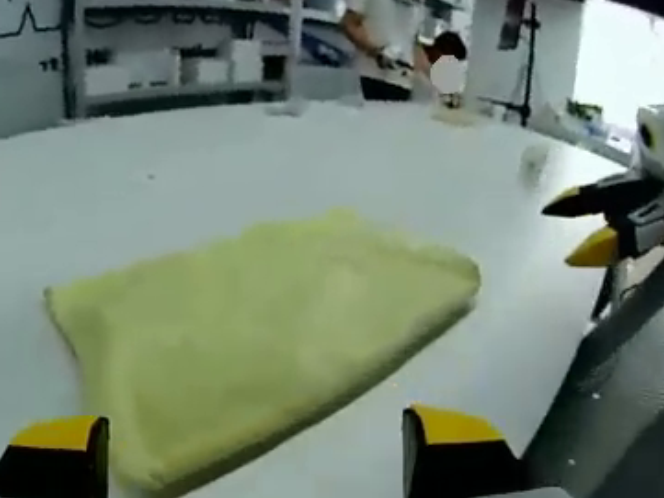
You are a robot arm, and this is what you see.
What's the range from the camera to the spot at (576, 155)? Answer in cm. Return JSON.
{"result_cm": 137.3}

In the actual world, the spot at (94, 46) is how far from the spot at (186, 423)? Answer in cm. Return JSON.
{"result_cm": 279.0}

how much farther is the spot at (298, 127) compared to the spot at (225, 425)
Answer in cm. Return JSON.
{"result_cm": 78.4}

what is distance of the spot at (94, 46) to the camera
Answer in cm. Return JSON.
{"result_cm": 202.7}

